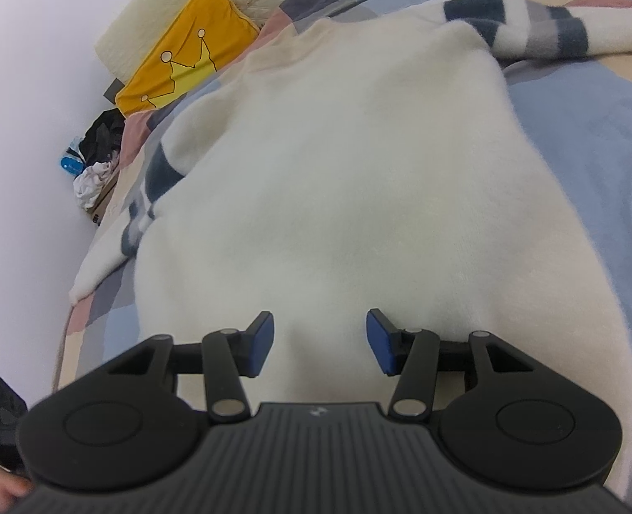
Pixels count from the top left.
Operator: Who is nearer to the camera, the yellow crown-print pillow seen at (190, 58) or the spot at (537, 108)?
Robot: spot at (537, 108)
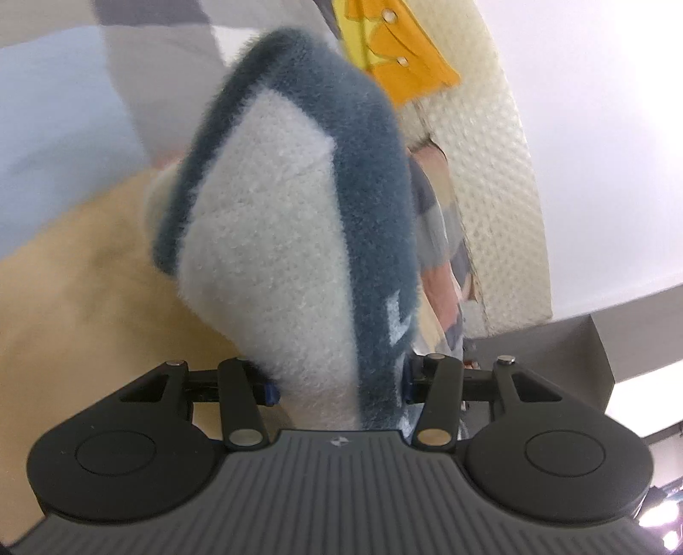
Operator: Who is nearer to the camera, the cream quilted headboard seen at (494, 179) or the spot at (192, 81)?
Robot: spot at (192, 81)
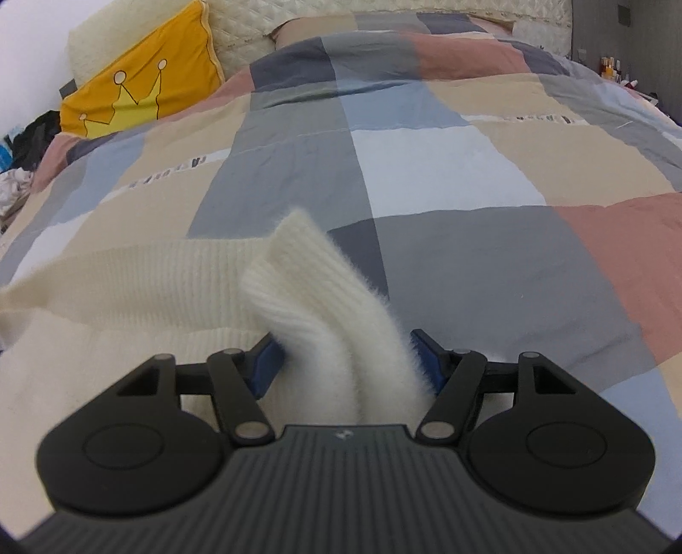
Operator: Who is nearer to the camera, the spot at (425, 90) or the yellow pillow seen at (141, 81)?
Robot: spot at (425, 90)
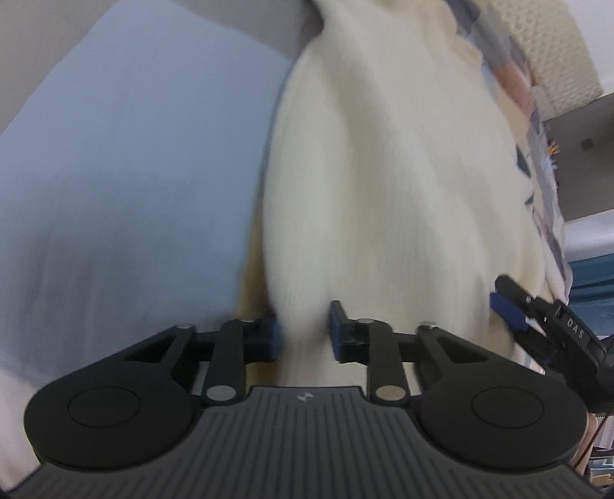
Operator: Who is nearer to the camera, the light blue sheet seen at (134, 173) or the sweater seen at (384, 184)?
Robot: light blue sheet
